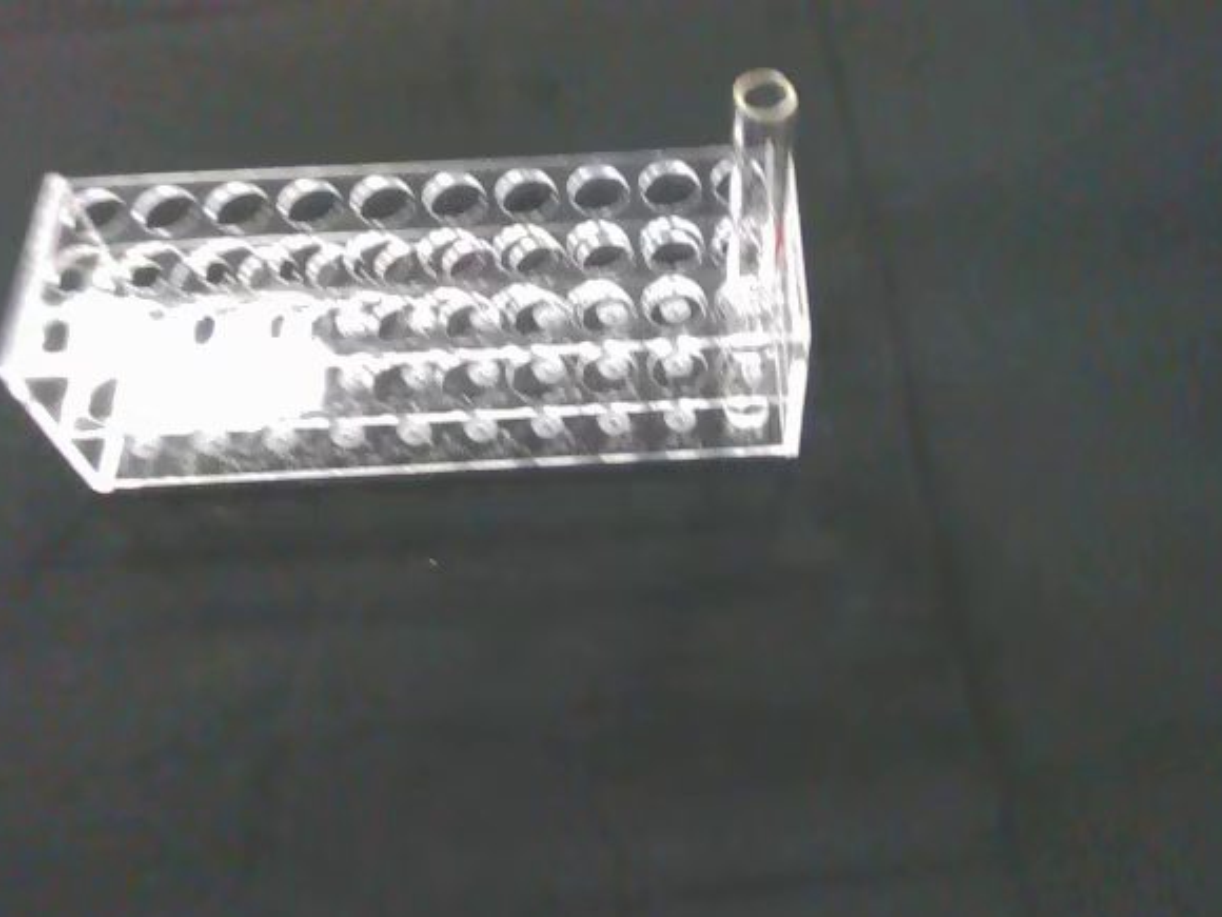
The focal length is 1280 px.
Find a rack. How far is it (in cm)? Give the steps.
Location: (416, 317)
Edge pixels: (10, 305), (803, 261)
Span in the image = sqrt((803 - 10)^2 + (305 - 261)^2) = 794 px
Physical span: about 25.5 cm
Depth = focal length * physical span / span in the image = 1280 * 25.5 / 794 = 41.1 cm
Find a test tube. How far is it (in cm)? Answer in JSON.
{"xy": [761, 190], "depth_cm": 40.9}
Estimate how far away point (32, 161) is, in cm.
53.5
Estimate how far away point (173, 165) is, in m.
0.53
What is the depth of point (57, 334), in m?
0.43
